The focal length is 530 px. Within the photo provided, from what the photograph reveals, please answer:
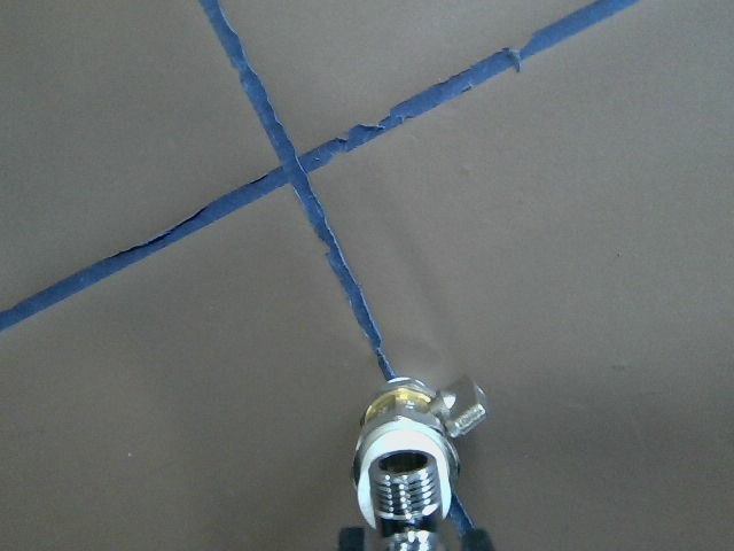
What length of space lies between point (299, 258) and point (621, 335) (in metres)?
0.171

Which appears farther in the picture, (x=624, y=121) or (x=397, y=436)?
(x=624, y=121)

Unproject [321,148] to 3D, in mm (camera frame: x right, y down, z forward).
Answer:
(-25, -66, 280)

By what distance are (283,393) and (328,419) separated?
0.093 feet

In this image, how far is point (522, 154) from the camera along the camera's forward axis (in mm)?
270

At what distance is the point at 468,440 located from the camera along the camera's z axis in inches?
11.03

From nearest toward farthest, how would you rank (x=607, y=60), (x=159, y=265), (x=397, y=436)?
1. (x=397, y=436)
2. (x=607, y=60)
3. (x=159, y=265)

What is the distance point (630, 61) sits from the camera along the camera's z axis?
0.262 metres

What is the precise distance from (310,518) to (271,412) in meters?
0.062

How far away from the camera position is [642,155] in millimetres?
264

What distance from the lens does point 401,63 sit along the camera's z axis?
0.274m

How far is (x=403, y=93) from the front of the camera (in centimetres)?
27.4

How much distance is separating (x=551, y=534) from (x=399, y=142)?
0.722ft

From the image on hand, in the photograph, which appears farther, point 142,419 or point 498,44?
point 142,419

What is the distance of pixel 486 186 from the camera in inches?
10.73

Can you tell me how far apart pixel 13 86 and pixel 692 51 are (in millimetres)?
360

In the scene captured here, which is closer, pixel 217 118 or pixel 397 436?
pixel 397 436

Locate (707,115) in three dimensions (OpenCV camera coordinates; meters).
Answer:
(0.167, -0.078, 0.260)

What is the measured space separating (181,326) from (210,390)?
3.9cm

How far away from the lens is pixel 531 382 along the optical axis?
276 millimetres

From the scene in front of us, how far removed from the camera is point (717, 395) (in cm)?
26.7

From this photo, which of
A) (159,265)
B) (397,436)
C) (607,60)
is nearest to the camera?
(397,436)

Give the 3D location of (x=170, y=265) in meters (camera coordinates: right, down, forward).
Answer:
(-0.109, -0.004, 0.292)
